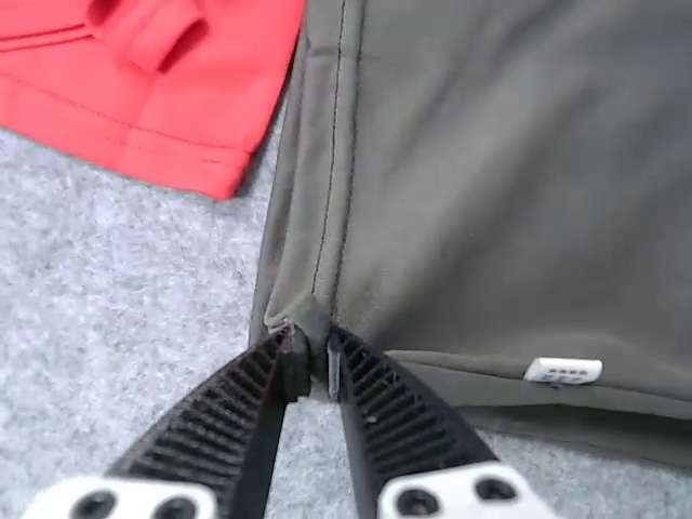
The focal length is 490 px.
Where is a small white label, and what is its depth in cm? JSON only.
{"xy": [563, 372], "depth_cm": 14.6}
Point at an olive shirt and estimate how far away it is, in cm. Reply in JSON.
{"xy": [487, 195], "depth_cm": 15.3}
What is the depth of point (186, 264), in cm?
17.3
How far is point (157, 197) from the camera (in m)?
0.174
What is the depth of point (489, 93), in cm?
15.7
